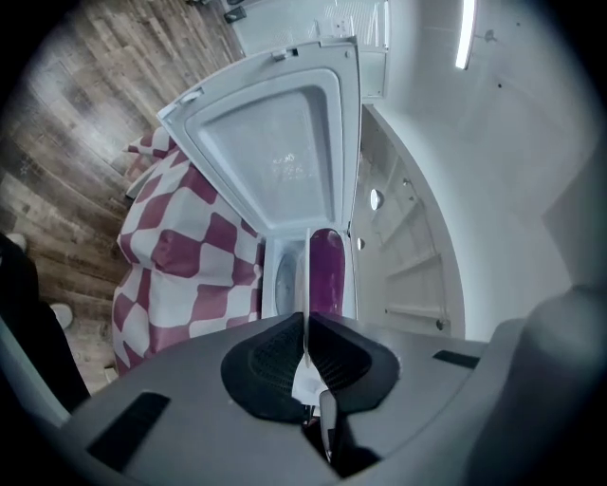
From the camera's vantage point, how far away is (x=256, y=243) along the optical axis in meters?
0.39

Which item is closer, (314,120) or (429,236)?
(314,120)

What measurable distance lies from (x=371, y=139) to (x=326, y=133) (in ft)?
16.58

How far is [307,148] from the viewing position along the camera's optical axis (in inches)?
6.69

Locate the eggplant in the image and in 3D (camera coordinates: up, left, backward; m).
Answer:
(326,271), at (-0.029, -0.024, -0.146)

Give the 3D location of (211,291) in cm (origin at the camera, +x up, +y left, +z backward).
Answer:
(-8.4, 15.6, -21.3)

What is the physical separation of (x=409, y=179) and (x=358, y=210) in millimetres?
2666

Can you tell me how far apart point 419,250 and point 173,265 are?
4106 mm

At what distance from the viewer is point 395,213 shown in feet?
12.49

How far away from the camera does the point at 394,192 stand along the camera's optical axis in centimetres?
365.2

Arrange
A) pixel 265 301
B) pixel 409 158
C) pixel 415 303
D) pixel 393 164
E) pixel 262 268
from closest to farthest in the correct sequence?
pixel 265 301 < pixel 262 268 < pixel 409 158 < pixel 415 303 < pixel 393 164

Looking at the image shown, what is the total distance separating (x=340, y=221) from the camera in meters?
0.32

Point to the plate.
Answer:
(307, 285)

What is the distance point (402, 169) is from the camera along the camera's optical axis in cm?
304.4

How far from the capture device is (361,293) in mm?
4788

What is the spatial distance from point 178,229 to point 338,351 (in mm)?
230

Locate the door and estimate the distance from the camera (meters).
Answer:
(274,152), 0.175 meters

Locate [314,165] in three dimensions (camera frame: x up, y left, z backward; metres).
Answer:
(0.113, -0.015, -0.195)

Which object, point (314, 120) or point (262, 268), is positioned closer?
point (314, 120)

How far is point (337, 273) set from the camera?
146 millimetres
